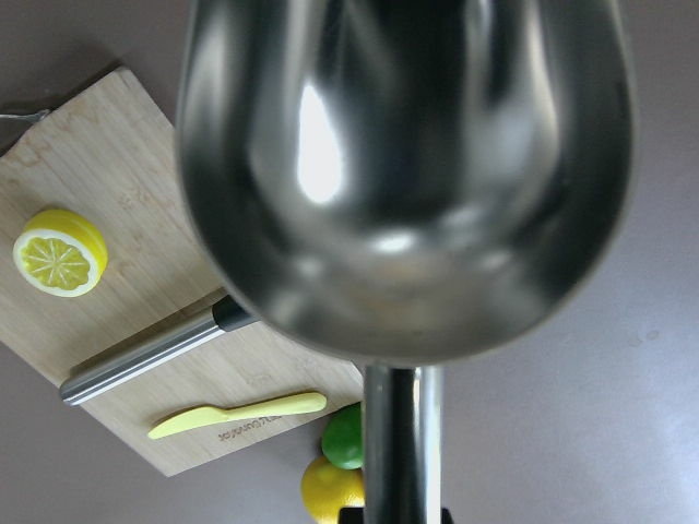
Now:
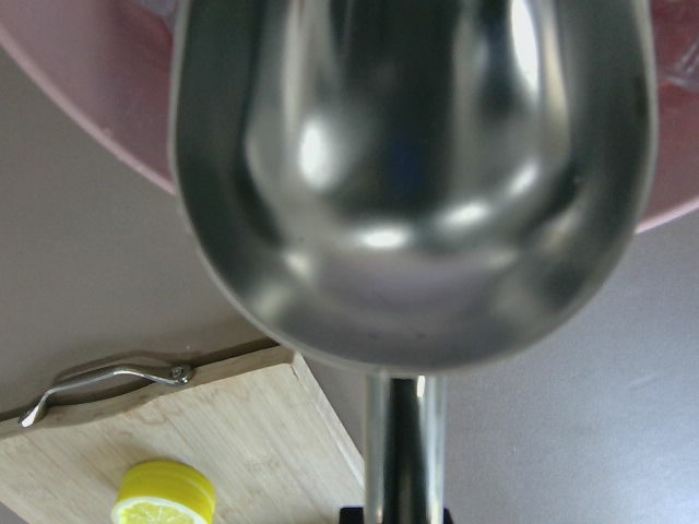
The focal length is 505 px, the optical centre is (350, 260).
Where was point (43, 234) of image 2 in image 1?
out of view
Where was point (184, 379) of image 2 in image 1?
[44, 115]
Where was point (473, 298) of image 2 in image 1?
moved
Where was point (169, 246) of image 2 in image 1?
out of view
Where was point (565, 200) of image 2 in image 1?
moved
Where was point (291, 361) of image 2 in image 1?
[119, 70]
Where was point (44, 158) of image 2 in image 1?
out of view
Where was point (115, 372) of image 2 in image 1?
out of view
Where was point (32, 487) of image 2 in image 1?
out of view
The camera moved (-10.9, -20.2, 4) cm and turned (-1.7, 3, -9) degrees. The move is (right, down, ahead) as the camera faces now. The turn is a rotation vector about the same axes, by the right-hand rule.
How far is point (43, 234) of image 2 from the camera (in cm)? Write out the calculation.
In image 1: out of view, so can't triangulate
Depth by eye ≈ 24.1 cm
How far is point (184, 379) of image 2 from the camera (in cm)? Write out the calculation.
In image 1: (44, 115)
Lens distortion: small
Without the rotation = (44, 115) rotated by (1.7, -3, 9) degrees = (32, 43)
Shift in y = 43 − 379 = -336 px
Pixels from centre = 43 − 260 = -217 px
Depth = (focal length × move down − pixels from centre × move ahead) / shift = (505 × (-20.2) − (-217) × 4) / (-336) = (-10201 − (-868)) / (-336) = -9333 / (-336) = 27.8 cm
